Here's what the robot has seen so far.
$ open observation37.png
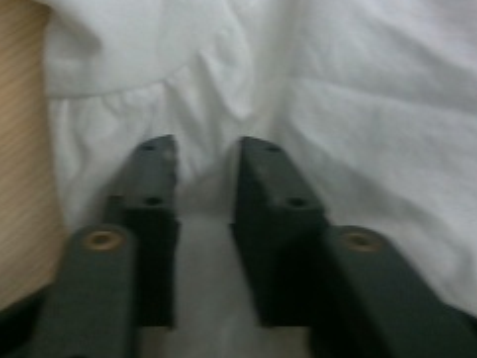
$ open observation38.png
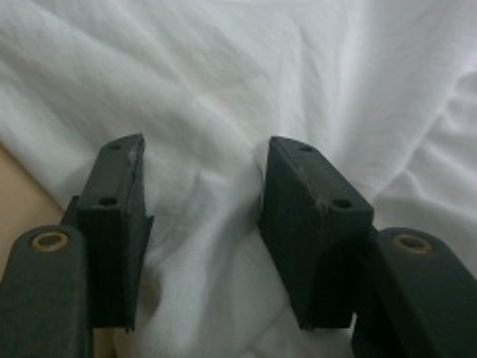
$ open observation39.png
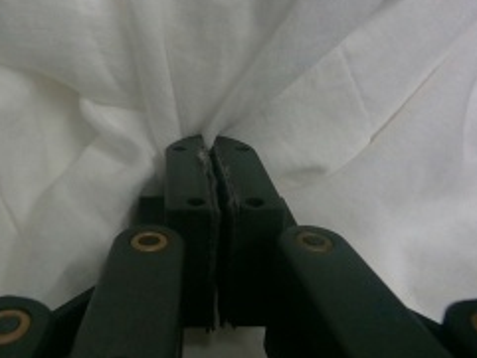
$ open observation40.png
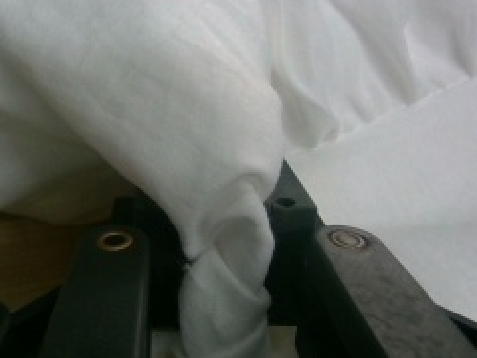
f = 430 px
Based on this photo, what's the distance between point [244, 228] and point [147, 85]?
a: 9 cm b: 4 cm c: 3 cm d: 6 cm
c: 3 cm
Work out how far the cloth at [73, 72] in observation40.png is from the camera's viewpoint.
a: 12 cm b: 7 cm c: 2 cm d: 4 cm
b: 7 cm
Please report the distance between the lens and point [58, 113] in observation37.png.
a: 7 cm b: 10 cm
b: 10 cm
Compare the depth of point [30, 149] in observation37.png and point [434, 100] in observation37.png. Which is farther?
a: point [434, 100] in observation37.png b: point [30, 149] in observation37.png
a: point [434, 100] in observation37.png
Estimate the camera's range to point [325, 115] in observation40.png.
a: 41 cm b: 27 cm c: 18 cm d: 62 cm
c: 18 cm
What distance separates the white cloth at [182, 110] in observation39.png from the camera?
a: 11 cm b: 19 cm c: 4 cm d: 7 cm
a: 11 cm
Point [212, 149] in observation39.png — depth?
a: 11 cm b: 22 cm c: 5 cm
a: 11 cm
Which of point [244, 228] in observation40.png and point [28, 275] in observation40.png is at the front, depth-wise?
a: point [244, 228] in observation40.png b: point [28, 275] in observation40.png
a: point [244, 228] in observation40.png
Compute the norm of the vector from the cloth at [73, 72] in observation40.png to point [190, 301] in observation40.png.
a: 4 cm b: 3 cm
a: 4 cm
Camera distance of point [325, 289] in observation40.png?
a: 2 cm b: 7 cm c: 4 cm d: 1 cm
b: 7 cm
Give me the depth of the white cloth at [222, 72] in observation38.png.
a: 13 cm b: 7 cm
a: 13 cm
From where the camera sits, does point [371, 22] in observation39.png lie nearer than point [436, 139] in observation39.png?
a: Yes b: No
a: Yes
